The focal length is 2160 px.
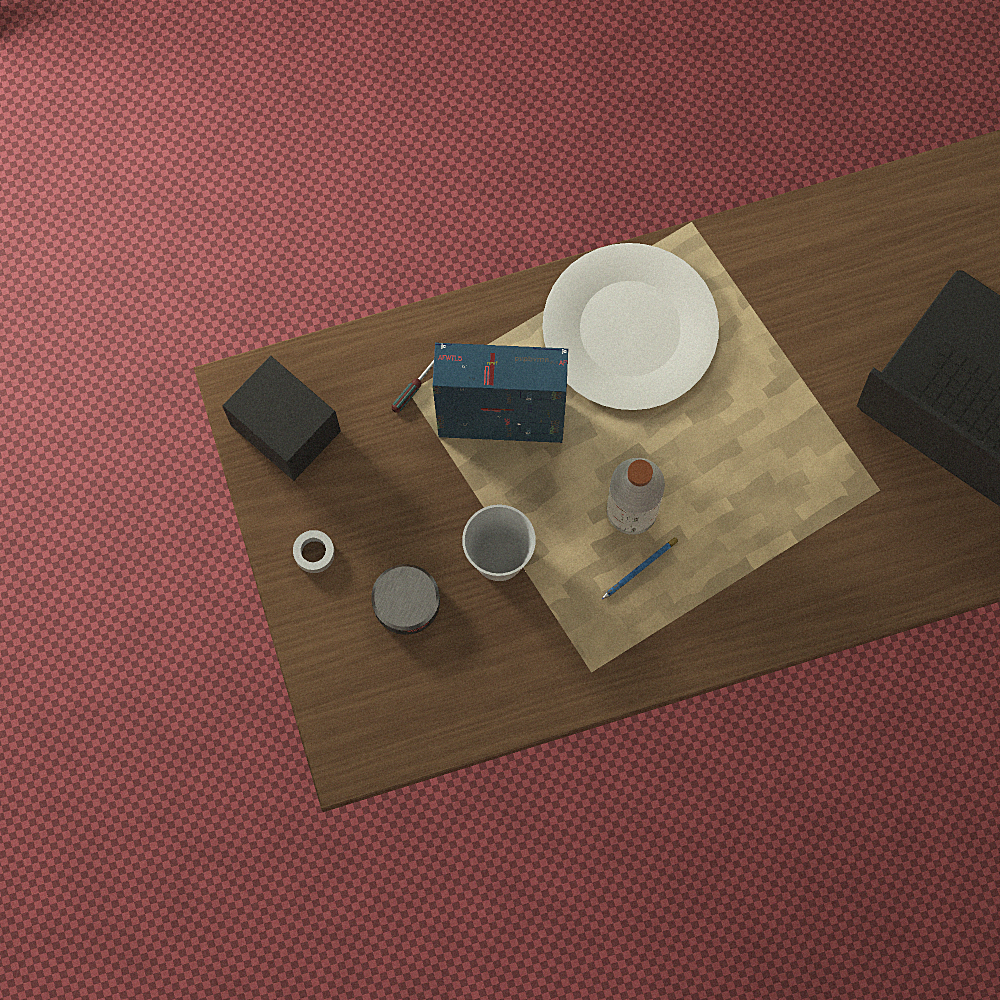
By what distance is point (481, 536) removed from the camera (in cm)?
272.5

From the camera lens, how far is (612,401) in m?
2.777

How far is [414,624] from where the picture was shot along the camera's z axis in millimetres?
2682

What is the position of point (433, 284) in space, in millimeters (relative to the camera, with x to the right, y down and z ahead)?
(-109, -355, 3555)

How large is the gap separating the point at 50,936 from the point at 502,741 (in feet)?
3.247

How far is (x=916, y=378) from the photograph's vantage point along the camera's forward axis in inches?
109.62

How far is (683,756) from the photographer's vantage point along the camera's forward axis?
3.354 m

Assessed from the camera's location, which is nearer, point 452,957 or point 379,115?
point 452,957

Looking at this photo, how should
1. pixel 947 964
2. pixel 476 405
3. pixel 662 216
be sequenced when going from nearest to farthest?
pixel 476 405, pixel 947 964, pixel 662 216

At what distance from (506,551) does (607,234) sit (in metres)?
0.994

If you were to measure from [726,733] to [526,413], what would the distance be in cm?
90.5

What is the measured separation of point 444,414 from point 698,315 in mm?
376

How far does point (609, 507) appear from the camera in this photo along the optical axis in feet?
8.870

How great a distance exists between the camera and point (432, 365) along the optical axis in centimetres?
279.5

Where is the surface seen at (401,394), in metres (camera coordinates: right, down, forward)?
(-0.127, -0.136, 2.782)

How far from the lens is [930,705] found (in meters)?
3.373

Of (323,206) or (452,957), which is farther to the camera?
(323,206)

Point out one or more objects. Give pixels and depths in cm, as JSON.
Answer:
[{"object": "can", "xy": [405, 599], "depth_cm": 269.0}, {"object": "plate", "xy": [632, 325], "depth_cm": 281.3}]
